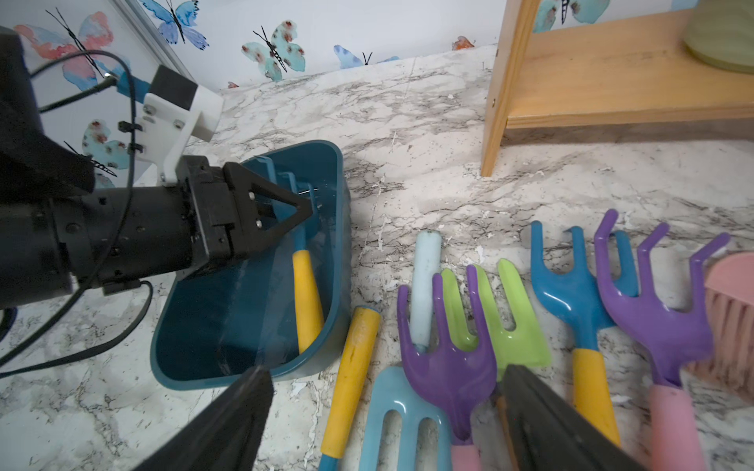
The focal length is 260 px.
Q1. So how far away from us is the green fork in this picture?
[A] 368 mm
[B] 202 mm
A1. B

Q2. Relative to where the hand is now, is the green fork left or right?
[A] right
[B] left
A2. A

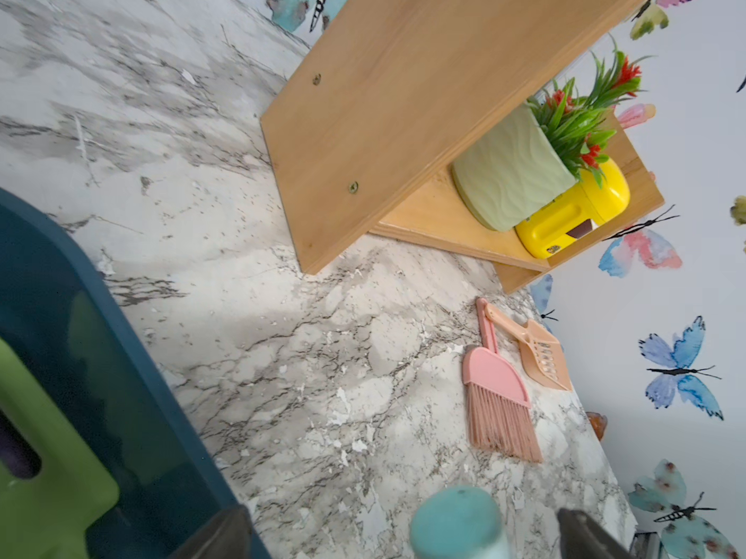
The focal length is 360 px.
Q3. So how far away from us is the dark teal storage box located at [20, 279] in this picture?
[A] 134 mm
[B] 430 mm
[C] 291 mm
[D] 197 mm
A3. A

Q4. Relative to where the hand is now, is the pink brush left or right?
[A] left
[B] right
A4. B

